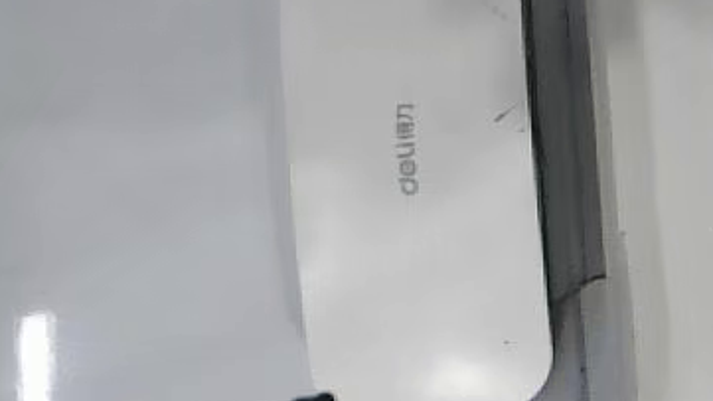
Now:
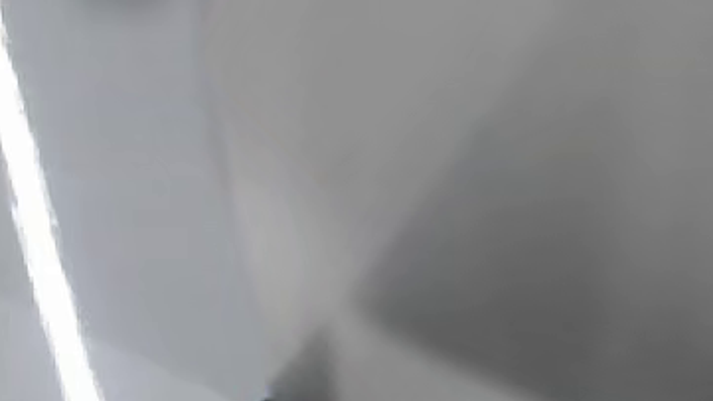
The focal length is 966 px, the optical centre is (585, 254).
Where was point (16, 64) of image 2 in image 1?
[184, 18]
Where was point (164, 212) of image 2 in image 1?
[240, 88]
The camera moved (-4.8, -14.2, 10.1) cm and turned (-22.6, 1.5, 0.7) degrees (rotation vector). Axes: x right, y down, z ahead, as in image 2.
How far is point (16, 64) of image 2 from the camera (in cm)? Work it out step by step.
Match in image 1: (184, 18)
Lens distortion: small
Without the rotation = (184, 18) rotated by (22.6, -1.5, -0.7) degrees = (61, -456)
Disparity in y = -456 - 64 = -520 px
Pixels from centre = -456 - 254 = -710 px
Depth = (focal length · move down - pixels from centre · move ahead) / disparity = (966 · (-14.2) - (-710) · 10.1) / (-520) = (-13717.2 - (-7171)) / (-520) = -6546.2 / (-520) = 12.6 cm
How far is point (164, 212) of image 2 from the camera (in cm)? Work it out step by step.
Match in image 1: (240, 88)
Lens distortion: small
Without the rotation = (240, 88) rotated by (22.6, -1.5, -0.7) degrees = (146, -357)
Disparity in y = -357 - 212 = -569 px
Pixels from centre = -357 - 254 = -611 px
Depth = (focal length · move down - pixels from centre · move ahead) / disparity = (966 · (-14.2) - (-611) · 10.1) / (-569) = (-13717.2 - (-6171.1)) / (-569) = -7546.1 / (-569) = 13.3 cm
